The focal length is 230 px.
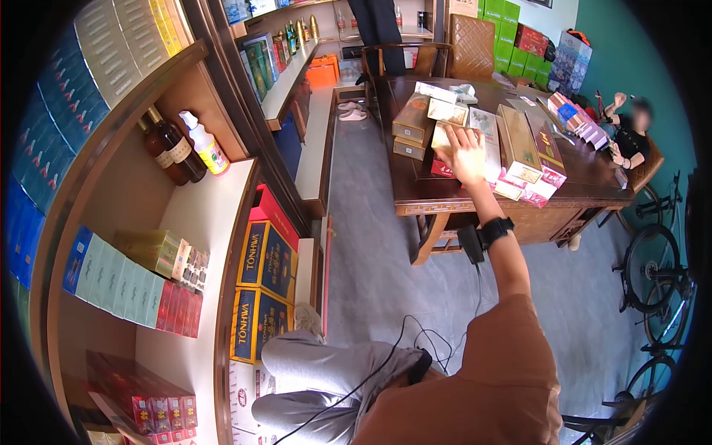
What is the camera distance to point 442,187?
1.957 ft

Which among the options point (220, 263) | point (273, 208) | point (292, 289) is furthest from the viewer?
point (292, 289)

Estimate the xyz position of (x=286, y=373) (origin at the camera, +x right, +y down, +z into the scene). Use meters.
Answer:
(-0.149, 0.315, 0.394)

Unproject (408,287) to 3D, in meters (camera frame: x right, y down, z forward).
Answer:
(0.269, 0.315, 1.125)

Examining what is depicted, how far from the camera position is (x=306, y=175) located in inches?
49.91

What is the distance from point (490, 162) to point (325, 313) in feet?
3.190

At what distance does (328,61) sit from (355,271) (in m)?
1.881

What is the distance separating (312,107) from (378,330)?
1.655 m

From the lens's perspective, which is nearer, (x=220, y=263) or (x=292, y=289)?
(x=220, y=263)

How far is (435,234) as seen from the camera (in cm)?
86.5

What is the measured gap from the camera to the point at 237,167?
60.9cm

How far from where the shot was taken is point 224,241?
0.493 meters

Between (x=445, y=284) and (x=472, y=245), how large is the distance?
836mm

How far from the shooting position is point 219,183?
23.28 inches

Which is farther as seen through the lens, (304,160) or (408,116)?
(304,160)

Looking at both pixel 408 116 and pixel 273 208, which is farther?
pixel 273 208

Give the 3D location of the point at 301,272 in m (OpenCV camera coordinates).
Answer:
(-0.246, 0.209, 0.991)

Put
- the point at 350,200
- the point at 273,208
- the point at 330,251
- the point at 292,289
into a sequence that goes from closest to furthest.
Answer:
the point at 273,208, the point at 292,289, the point at 330,251, the point at 350,200

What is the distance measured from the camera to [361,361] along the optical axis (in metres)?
0.440

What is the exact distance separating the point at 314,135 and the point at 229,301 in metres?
1.289

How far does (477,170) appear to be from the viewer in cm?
36.2

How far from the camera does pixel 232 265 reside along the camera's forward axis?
18.86 inches

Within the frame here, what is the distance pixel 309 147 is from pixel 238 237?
3.391 ft
